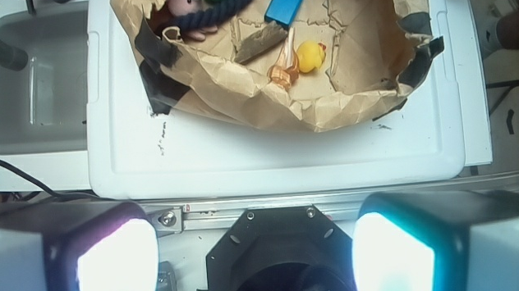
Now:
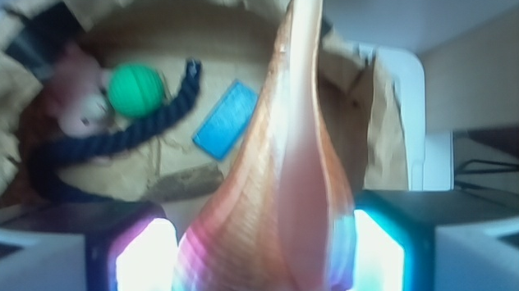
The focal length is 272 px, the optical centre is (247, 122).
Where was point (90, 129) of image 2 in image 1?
[191, 7]
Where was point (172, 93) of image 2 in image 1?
out of view
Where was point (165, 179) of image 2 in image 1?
[245, 40]
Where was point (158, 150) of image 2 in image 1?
[238, 25]
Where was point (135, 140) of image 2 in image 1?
[221, 16]
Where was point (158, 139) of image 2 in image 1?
[236, 18]
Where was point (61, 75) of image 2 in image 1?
out of view
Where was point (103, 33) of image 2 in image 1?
out of view
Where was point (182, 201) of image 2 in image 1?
[261, 61]
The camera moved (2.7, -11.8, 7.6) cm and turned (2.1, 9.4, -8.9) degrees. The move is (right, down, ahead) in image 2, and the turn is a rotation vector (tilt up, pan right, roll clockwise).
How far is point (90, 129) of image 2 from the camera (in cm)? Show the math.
In image 1: (191, 7)
Lens distortion: small
Corrected for the turn = (191, 7) rotated by (-2.1, -9.4, 8.9) degrees = (163, 3)
Disparity in y = 3 - 129 = -126 px
Pixels from centre = 3 - 122 = -119 px
Depth = (focal length * move down - pixels from centre * move ahead) / disparity = (272 * (-11.8) - (-119) * 7.6) / (-126) = (-3209.6 - (-904.4)) / (-126) = -2305.2 / (-126) = 18.3 cm
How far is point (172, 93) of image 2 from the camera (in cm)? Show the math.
In image 1: out of view, so can't triangulate
Estimated depth: about 21.3 cm
